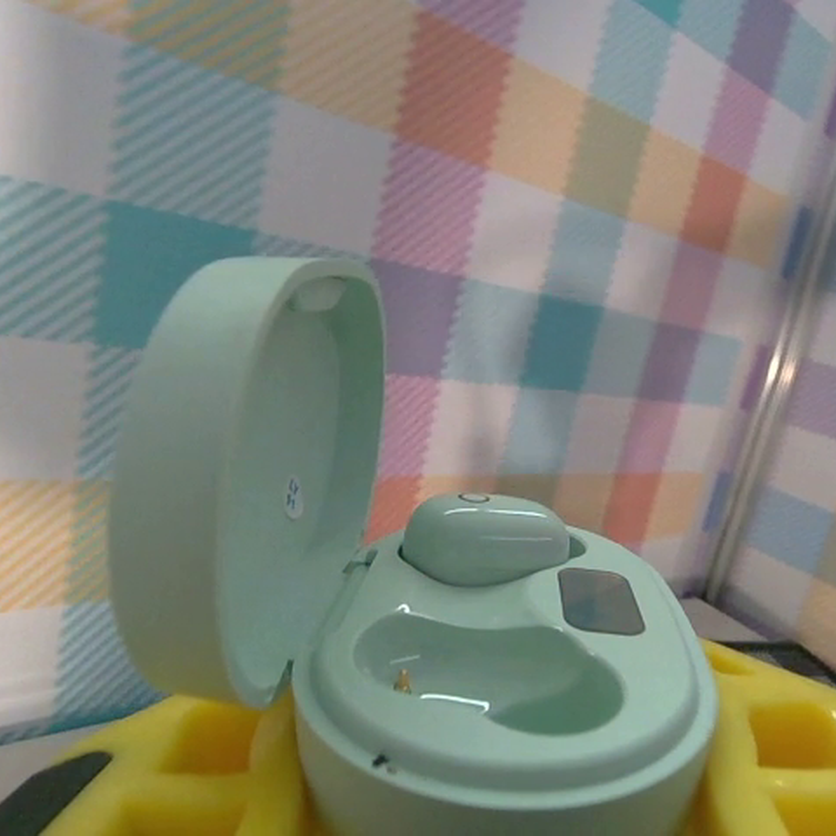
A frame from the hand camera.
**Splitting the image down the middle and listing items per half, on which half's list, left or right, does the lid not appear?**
right

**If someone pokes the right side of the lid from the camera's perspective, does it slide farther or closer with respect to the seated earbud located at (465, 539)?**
farther

